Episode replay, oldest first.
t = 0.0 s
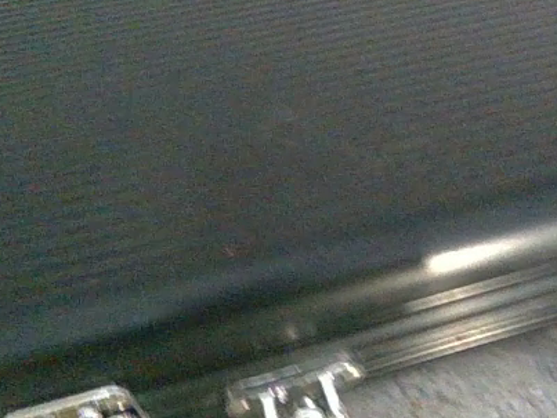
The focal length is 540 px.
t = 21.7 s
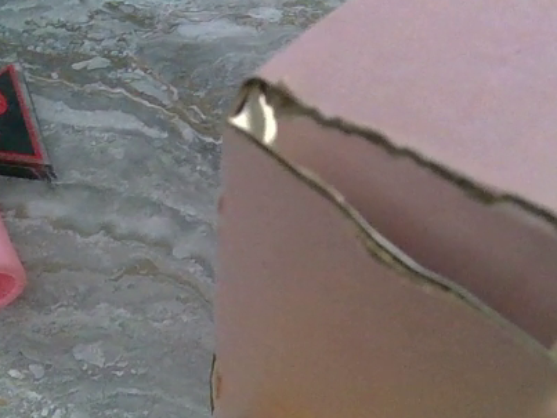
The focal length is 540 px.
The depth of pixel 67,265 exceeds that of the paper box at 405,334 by 13.9 centimetres.
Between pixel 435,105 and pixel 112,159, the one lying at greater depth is pixel 112,159.
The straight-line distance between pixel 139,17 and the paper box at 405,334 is 26.9 centimetres.
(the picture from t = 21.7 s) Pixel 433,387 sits 4.9 centimetres from the camera.
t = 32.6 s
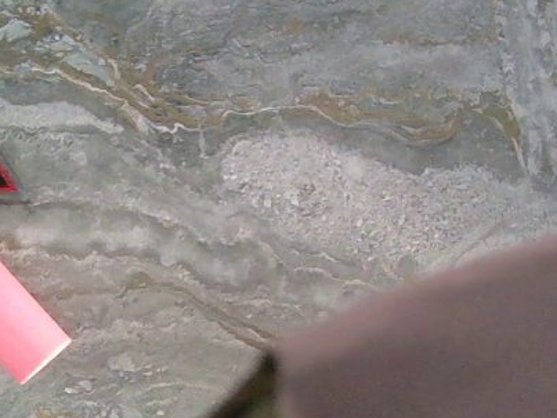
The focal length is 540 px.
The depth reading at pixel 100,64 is 23.9 centimetres.
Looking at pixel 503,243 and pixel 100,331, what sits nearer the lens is pixel 100,331.
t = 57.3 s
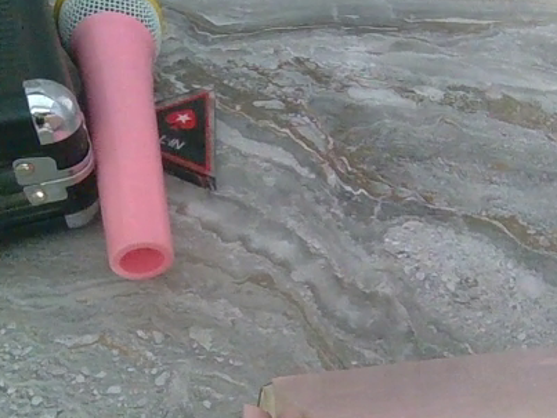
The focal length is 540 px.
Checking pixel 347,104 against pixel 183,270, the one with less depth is pixel 183,270.
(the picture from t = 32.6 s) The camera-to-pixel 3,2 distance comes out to 23.2 centimetres.
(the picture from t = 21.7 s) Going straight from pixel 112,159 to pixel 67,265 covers 5.1 centimetres.
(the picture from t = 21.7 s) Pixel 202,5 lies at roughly 29.2 centimetres from the camera.
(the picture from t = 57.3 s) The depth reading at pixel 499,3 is 39.7 centimetres.
